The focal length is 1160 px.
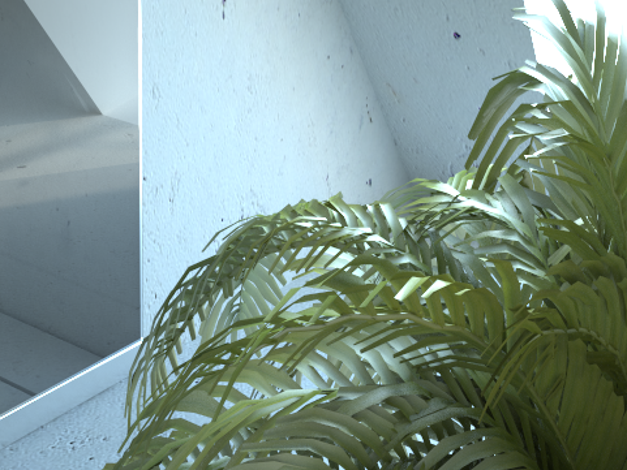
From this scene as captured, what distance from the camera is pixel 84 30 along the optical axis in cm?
175

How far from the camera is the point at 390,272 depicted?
2.52ft

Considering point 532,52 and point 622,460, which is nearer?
point 622,460

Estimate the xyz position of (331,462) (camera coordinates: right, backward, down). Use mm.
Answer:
(17, -1080, 213)

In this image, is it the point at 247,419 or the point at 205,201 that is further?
the point at 205,201

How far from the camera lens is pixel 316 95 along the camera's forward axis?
2340mm

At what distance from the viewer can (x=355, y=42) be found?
241cm

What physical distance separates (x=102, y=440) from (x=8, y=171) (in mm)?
481

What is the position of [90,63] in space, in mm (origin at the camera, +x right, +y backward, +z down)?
(-344, -1777, -266)

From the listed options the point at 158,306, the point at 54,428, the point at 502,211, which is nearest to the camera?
the point at 502,211

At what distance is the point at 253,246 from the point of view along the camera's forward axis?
1018 mm

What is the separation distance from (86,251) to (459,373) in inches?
41.9

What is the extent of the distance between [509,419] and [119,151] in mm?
1085

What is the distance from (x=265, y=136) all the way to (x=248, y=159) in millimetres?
63

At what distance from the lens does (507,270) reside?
79 centimetres

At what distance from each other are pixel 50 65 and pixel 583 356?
3.58 ft

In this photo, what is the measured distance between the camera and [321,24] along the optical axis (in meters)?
2.28

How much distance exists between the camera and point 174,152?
6.59 ft

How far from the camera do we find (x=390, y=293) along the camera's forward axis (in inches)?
31.1

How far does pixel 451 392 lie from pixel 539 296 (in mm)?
203

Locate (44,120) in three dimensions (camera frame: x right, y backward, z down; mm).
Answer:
(-404, -1729, -172)

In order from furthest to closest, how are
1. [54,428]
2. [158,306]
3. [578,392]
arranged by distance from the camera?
[158,306]
[54,428]
[578,392]
